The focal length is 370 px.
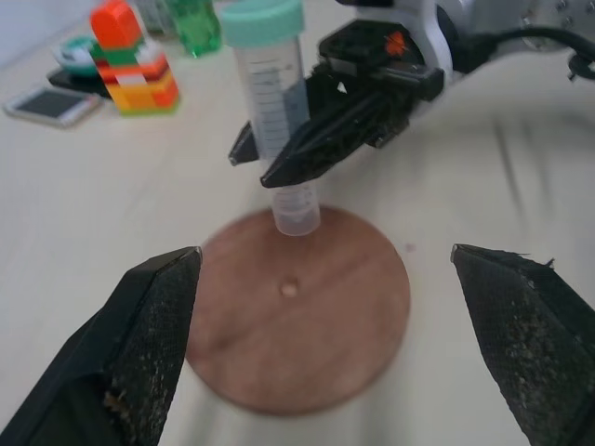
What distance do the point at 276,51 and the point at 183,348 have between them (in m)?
0.126

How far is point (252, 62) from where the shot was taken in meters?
0.159

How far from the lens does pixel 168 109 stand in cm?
39.5

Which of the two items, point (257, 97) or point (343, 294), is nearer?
point (257, 97)

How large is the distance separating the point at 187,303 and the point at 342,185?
0.693 feet

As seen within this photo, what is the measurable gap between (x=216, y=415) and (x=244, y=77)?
0.168m

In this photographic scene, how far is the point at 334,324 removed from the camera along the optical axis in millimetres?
203

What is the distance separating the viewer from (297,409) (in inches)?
6.98

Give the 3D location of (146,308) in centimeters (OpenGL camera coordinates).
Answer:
(-2.8, -1.6, -6.9)

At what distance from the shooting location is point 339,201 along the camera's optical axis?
0.275 meters

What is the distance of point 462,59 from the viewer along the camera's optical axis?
0.201 metres

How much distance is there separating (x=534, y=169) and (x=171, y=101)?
0.349m

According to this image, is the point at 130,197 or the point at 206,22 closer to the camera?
the point at 130,197

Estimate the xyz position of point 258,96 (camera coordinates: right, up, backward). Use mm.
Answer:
(-18, 59, -168)

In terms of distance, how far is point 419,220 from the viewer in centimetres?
25.4

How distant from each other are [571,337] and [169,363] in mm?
75

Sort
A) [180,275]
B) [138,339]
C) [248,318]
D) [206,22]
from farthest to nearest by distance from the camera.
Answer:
[206,22] > [248,318] > [180,275] > [138,339]

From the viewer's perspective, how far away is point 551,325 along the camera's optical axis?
0.064 metres

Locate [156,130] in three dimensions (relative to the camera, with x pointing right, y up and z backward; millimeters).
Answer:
(-146, 98, -380)

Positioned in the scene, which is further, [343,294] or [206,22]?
[206,22]

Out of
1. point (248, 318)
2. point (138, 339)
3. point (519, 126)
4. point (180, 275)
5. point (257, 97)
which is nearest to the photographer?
point (138, 339)

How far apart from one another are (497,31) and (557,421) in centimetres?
21.4

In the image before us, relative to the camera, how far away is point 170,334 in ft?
0.259
